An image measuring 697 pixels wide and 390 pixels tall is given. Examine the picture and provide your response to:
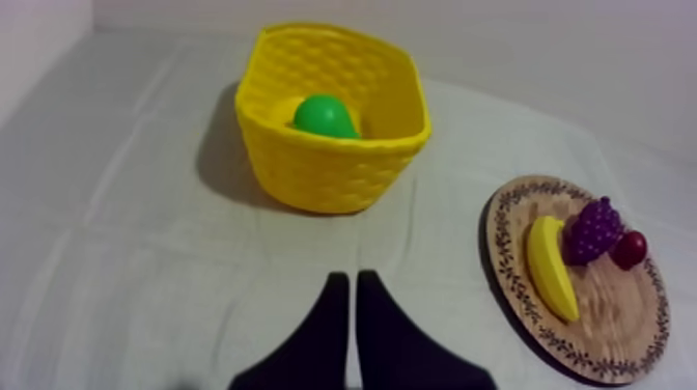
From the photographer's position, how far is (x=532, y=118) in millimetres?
706

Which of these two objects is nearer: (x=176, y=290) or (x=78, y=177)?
(x=176, y=290)

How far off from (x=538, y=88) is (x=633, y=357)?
0.522 meters

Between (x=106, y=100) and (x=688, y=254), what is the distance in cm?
102.0

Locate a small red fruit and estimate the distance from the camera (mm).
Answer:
(630, 250), 465 mm

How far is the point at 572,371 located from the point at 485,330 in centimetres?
11.4

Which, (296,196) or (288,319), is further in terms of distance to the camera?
(296,196)

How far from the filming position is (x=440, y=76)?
69.0cm

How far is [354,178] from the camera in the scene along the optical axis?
0.372 meters

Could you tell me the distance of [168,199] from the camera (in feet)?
1.293

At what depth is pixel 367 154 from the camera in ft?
1.129

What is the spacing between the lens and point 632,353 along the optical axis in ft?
1.231

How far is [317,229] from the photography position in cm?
41.6

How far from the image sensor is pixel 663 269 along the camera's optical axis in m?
0.511

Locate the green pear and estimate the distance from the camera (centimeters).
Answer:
[325, 115], 44.4 centimeters

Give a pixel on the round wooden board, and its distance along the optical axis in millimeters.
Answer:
(612, 322), 410 millimeters

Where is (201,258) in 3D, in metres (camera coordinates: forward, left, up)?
(0.357, 0.138, -0.057)

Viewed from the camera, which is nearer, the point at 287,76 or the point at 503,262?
the point at 503,262

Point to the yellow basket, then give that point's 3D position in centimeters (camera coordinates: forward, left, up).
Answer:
[332,176], at (36.6, 1.4, 1.9)

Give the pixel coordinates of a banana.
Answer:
(551,268)

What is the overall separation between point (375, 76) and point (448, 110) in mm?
177

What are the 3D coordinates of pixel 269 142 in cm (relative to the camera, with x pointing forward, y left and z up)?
(34.0, 6.8, 4.8)
